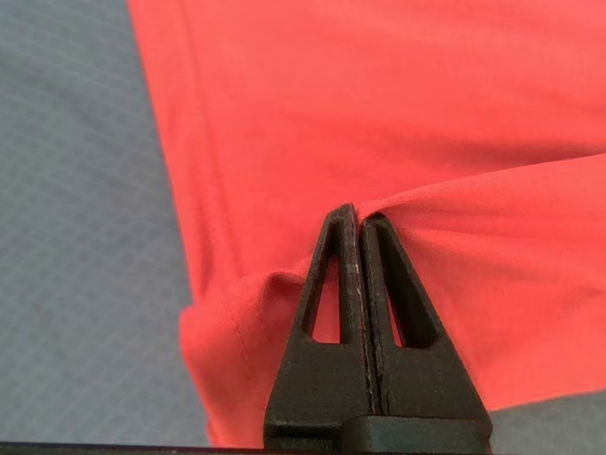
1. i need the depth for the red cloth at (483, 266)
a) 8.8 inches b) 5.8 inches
b
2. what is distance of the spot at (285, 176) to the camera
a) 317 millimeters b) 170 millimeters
b
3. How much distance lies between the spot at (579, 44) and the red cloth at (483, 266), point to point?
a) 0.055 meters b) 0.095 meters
b
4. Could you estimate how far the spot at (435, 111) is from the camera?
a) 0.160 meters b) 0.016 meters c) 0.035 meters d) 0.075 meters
a
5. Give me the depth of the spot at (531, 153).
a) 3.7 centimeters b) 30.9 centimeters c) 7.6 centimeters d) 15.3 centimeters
d
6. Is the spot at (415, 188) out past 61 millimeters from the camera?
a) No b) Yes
b
